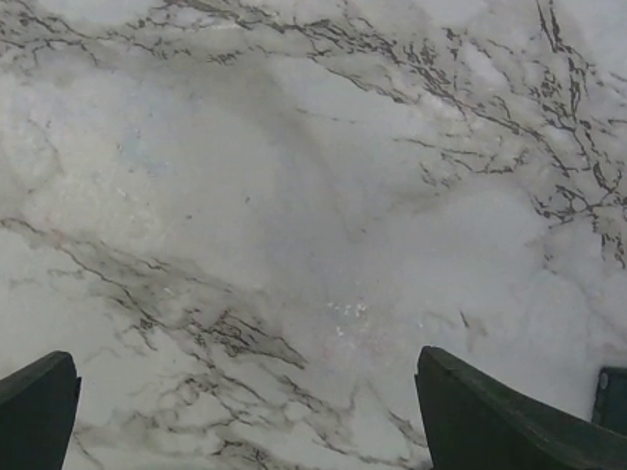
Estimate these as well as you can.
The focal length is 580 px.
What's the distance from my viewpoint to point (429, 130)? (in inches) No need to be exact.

8in

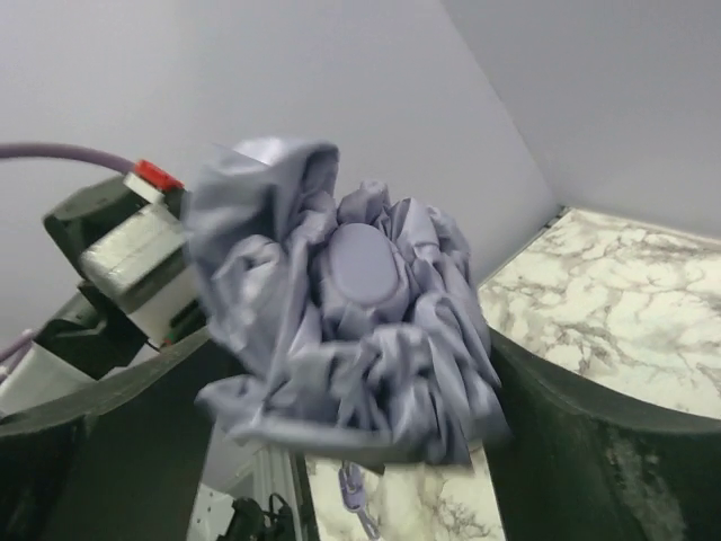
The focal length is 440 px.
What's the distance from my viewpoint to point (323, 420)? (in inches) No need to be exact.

4in

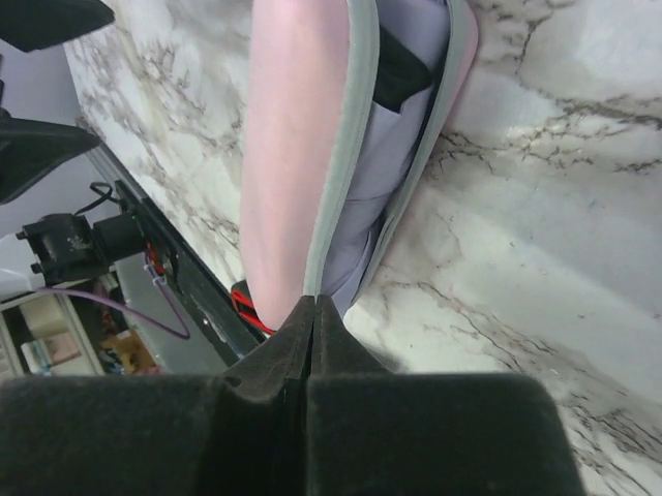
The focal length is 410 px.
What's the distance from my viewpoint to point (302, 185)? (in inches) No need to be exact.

6in

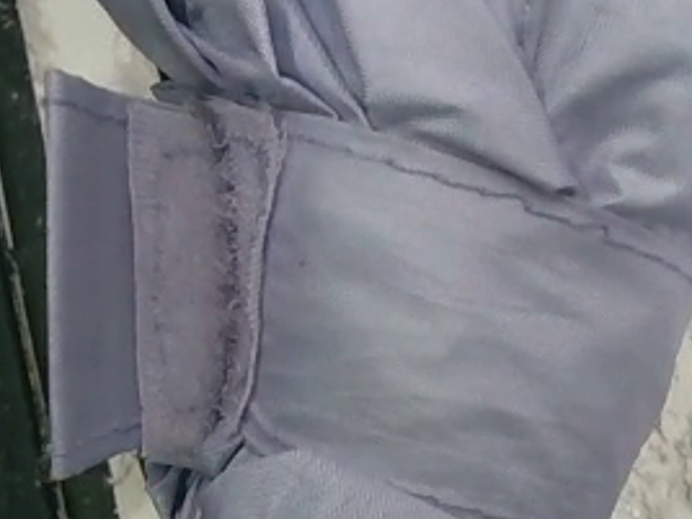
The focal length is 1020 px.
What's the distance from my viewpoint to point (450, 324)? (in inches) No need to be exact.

3in

